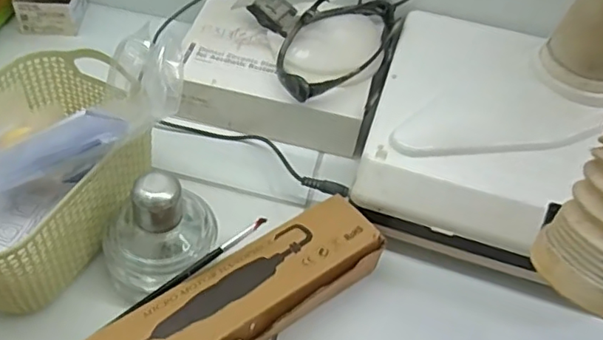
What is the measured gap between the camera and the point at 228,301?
1.101 ft

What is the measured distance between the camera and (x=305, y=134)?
47.0 cm

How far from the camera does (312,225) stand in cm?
38.1

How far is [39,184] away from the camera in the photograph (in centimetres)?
37.3

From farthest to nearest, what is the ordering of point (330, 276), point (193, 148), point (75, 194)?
point (193, 148) → point (330, 276) → point (75, 194)

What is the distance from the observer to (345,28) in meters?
0.497

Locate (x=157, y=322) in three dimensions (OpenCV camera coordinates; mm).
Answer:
(-85, 89, 324)

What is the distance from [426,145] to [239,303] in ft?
0.547

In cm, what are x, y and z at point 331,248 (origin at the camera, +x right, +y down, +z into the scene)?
(1.8, 5.1, 36.9)

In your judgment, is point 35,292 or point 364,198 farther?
point 364,198

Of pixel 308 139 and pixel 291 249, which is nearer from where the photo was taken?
pixel 291 249

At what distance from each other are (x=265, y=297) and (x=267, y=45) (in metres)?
0.231

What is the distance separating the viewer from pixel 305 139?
475 mm

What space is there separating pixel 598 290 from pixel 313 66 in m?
0.265

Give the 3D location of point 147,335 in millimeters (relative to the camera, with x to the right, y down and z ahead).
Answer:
(-89, 95, 317)

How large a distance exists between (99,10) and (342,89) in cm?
29.6

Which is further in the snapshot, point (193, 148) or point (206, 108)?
point (193, 148)

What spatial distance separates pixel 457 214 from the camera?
0.382 m

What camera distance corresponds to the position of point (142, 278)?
35.1 cm

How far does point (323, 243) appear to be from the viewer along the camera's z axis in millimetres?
371

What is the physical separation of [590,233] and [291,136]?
0.829 feet

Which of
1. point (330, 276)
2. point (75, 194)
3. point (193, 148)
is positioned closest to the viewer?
point (75, 194)
